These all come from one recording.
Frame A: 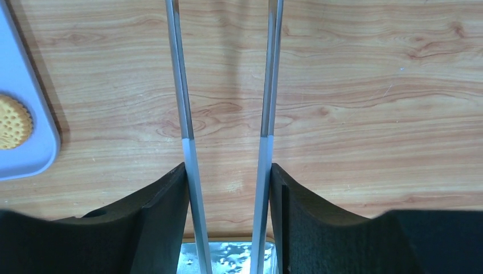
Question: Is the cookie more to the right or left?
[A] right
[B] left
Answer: [B]

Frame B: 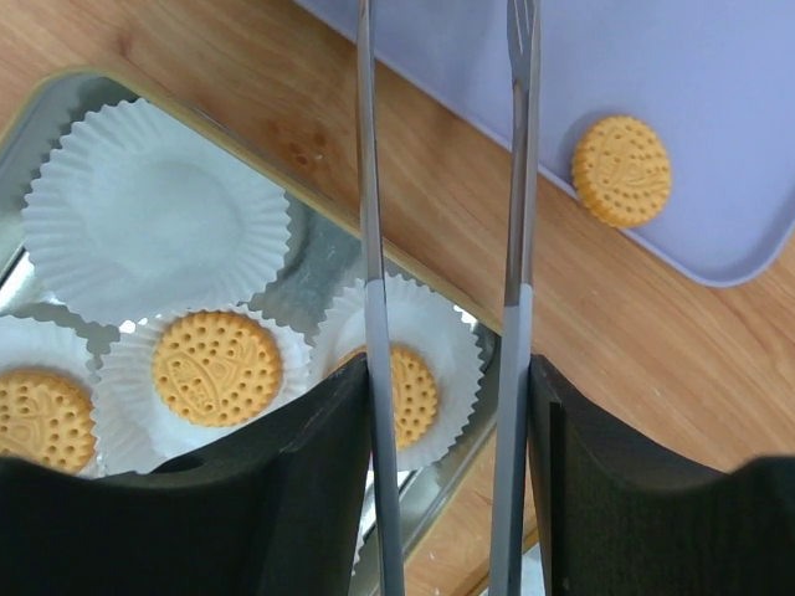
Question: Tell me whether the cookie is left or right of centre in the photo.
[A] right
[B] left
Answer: [A]

